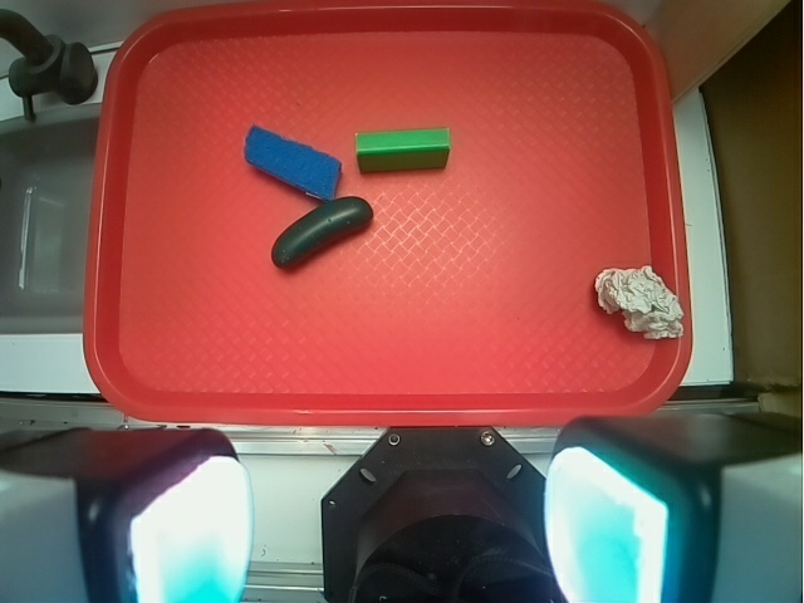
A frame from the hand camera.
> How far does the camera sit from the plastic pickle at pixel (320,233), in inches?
The plastic pickle at pixel (320,233) is at a depth of 10.4 in.
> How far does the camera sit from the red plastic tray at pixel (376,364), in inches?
The red plastic tray at pixel (376,364) is at a depth of 11.0 in.
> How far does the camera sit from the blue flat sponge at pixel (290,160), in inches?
The blue flat sponge at pixel (290,160) is at a depth of 10.5 in.
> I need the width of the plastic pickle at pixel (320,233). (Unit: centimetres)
The breadth of the plastic pickle at pixel (320,233) is about 2.4 cm.
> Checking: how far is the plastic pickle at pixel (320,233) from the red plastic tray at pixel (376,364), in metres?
Between the plastic pickle at pixel (320,233) and the red plastic tray at pixel (376,364), the distance is 0.094 m.
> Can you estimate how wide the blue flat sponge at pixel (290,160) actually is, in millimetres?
For the blue flat sponge at pixel (290,160), the width is 28 mm.
